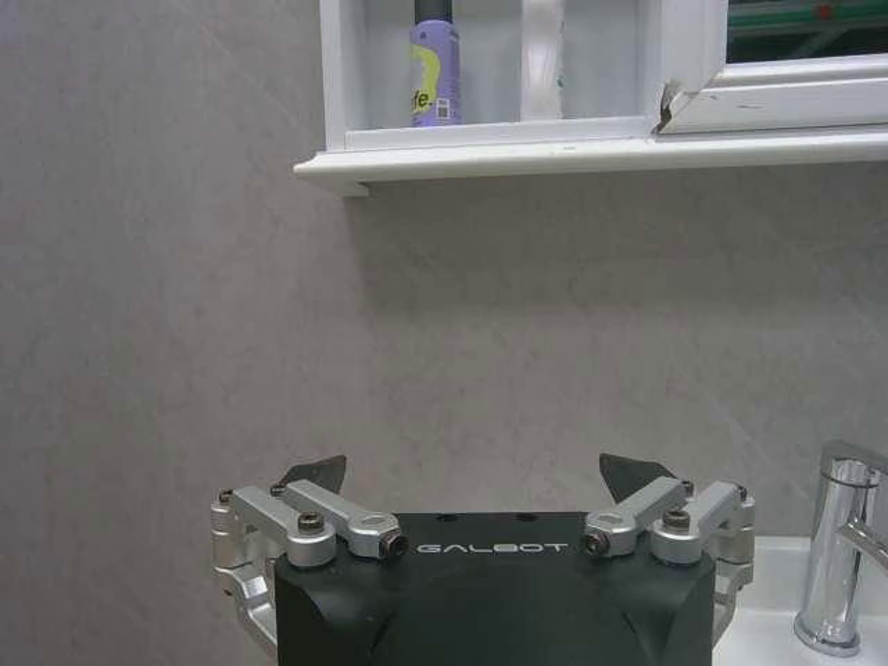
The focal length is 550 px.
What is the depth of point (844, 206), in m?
0.509
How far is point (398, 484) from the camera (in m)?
0.606
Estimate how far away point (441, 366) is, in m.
0.581
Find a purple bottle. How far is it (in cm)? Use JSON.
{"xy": [436, 100], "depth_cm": 47.9}
